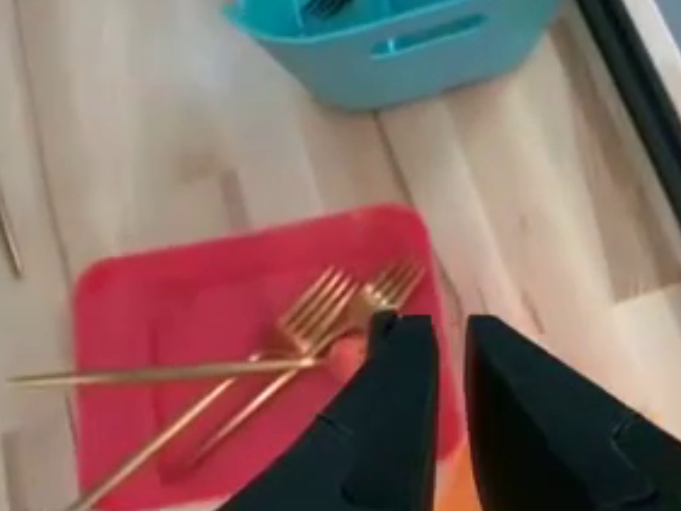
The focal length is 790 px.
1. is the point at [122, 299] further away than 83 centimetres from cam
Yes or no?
no
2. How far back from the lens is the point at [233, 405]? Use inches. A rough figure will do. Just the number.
17
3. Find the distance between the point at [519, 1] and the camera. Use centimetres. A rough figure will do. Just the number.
37
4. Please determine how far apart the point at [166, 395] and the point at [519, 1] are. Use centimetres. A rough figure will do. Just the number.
29
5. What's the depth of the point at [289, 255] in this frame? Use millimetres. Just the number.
437
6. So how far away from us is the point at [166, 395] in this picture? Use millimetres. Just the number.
455
